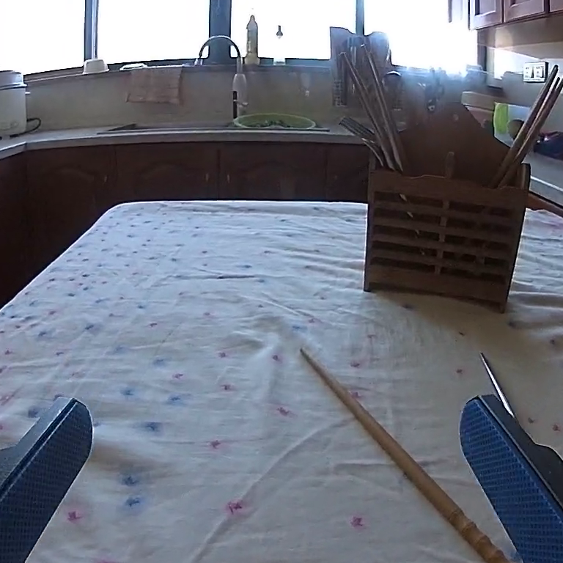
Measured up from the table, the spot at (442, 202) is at 9 centimetres.
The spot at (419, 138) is 14 centimetres above the table.
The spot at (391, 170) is 11 centimetres above the table.
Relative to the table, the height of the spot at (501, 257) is 5 centimetres.
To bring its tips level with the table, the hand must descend 9 centimetres.
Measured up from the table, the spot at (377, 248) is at 4 centimetres.
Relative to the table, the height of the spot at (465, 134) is 15 centimetres.
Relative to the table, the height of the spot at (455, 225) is 7 centimetres.
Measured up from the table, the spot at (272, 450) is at 0 centimetres.
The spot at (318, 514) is 0 centimetres above the table.
